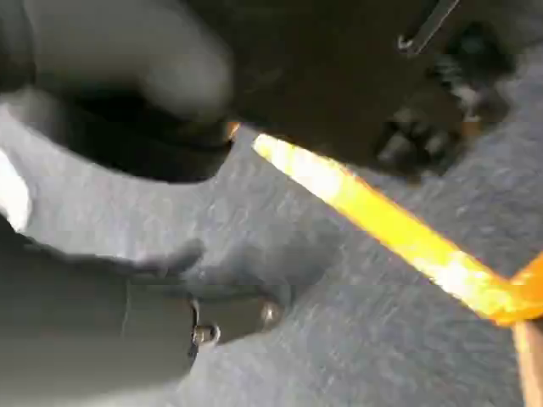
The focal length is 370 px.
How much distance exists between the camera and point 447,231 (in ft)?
1.962

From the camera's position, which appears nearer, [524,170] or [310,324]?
[524,170]

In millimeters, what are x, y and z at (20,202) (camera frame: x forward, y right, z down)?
(1187, -866, -5)

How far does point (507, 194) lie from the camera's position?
1.822 ft

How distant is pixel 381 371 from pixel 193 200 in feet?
1.679

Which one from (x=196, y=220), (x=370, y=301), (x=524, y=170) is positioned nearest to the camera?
(x=524, y=170)

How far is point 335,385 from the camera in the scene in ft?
2.401

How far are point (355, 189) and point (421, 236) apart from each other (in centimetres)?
13.0

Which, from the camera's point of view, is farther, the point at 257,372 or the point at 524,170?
the point at 257,372

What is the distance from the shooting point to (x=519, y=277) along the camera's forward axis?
566 mm

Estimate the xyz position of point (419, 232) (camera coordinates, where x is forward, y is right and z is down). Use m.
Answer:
(0.617, 0.238, 0.048)

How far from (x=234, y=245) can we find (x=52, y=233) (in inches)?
28.12

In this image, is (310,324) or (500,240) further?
(310,324)

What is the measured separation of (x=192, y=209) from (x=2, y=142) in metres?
0.863

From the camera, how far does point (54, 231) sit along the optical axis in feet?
3.666

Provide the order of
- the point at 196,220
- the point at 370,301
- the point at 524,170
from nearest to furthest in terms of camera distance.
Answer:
the point at 524,170
the point at 370,301
the point at 196,220

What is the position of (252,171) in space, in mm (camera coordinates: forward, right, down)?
(745, -40, -64)

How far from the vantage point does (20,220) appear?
1202 millimetres

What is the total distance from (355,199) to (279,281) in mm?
231

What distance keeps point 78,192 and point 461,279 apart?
973 millimetres

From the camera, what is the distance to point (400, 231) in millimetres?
631

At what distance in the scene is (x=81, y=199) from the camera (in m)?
1.026

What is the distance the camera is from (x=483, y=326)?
599 mm
